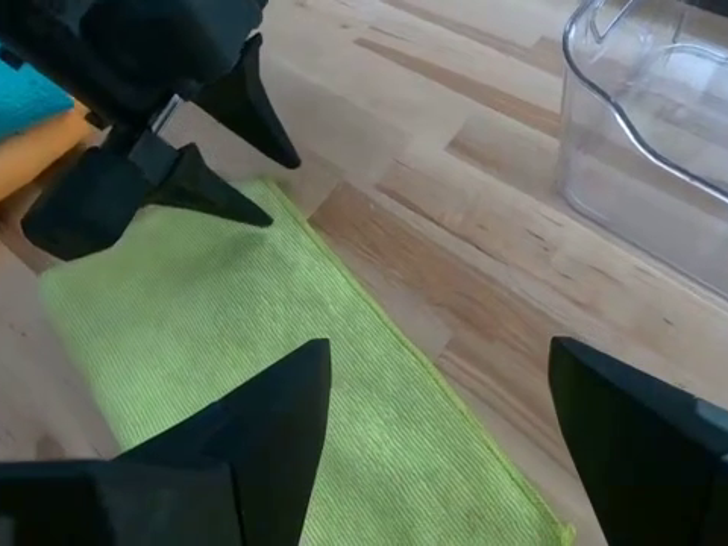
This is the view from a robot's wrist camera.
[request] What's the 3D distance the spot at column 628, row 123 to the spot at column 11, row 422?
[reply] Approx. 0.421 m
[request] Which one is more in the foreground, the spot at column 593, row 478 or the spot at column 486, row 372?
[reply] The spot at column 593, row 478
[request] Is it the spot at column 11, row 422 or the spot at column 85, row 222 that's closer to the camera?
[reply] The spot at column 85, row 222
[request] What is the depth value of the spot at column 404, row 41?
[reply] Approx. 0.361 m
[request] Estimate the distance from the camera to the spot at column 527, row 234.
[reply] Approx. 0.286 m
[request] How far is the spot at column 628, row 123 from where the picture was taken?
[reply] Approx. 0.298 m
